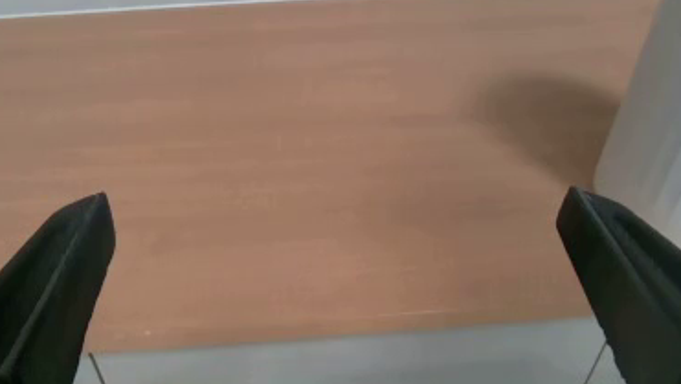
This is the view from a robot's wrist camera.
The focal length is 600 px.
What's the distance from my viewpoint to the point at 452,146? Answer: 22.1 inches.
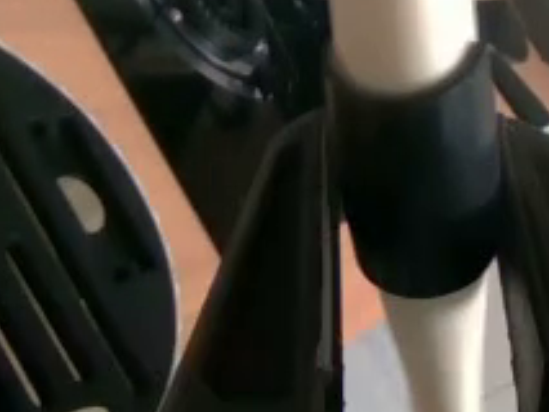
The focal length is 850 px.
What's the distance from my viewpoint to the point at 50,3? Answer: 23.2 inches.
